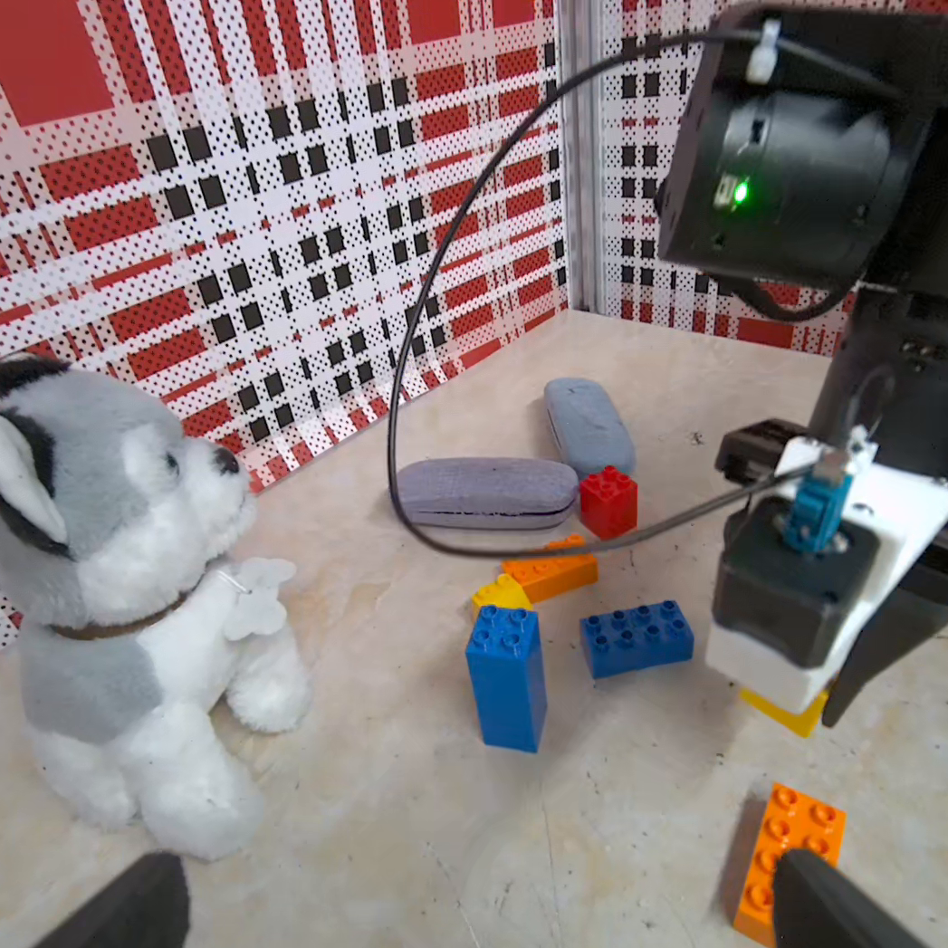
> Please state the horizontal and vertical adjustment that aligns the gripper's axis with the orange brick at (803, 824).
right: 0.153 m / down: 0.151 m
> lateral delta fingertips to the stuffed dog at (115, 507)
left: 0.149 m
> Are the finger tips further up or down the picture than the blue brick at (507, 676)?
down
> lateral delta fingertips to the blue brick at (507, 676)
right: 0.018 m
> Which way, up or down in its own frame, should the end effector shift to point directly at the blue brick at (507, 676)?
down
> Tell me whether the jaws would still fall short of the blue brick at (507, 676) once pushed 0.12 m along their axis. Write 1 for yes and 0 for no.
1
